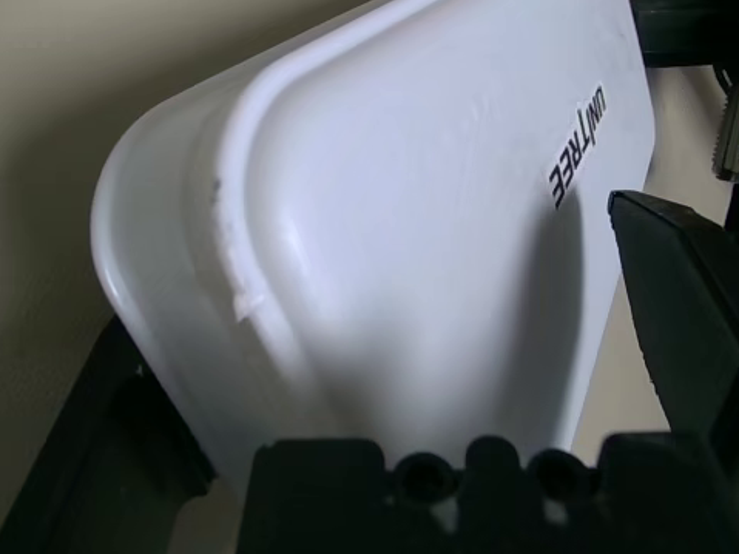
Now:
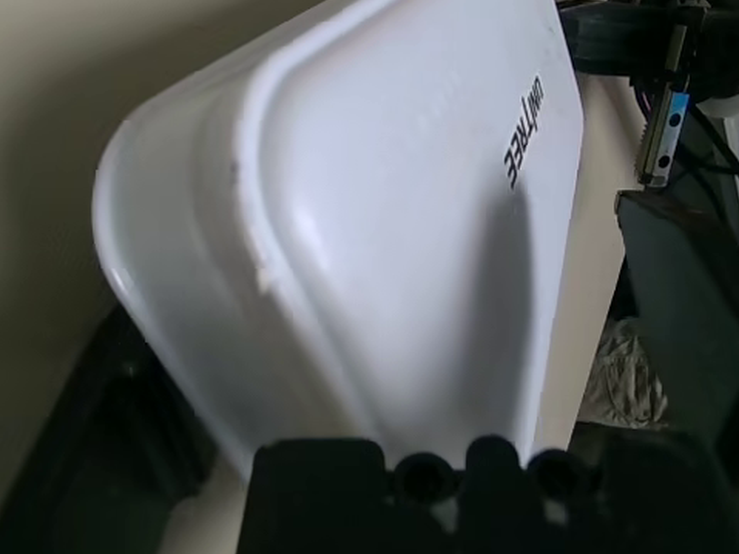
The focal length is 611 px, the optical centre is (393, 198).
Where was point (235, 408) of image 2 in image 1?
moved
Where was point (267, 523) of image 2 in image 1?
on the gripper
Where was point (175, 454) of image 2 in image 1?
on the gripper
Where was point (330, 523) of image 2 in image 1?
on the gripper
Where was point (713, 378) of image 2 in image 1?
on the gripper
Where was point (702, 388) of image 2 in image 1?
on the gripper
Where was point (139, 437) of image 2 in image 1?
on the gripper
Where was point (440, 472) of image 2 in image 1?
on the gripper
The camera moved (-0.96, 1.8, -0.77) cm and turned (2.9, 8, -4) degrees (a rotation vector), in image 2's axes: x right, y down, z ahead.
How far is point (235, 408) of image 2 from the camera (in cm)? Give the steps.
In image 1: it moved, so can't triangulate
Depth by eye ≈ 7.8 cm
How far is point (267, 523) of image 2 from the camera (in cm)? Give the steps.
In image 1: it moves with the camera, so can't triangulate
Depth by eye ≈ 5.7 cm
